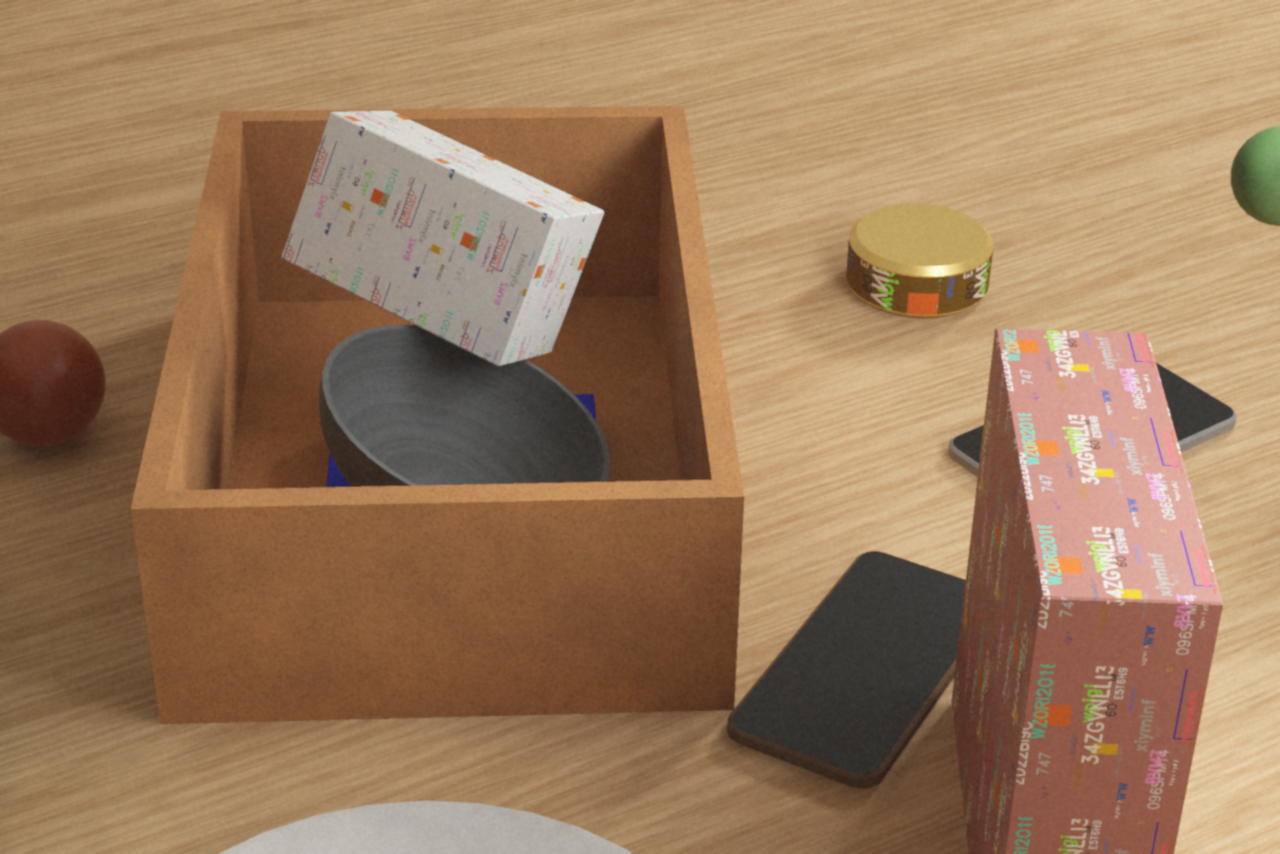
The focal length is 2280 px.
Give the depth of the phone near (x=858, y=672) relative to the camera. No need to be exact.

1053 millimetres

What's the depth of the box near (x=441, y=235) in this frame? No need to be exact.

1118 millimetres

Kindly provide the distance between the surface at (x=501, y=712) and the box near (x=441, y=235). No need to be exact.

241 millimetres

Depth to the bowl near (x=450, y=416), please. No need to be exact.

1153 millimetres

Please tell me whether the can near (x=919, y=260) or the surface at (x=811, y=720) is farther from the camera.

The can near (x=919, y=260)

How much distance separates the camera from the surface at (x=382, y=705)? No need to be exact.

1030 millimetres

Where along the depth axis is the surface at (x=196, y=665), counting from the camera? No need to be exact.

1012 millimetres

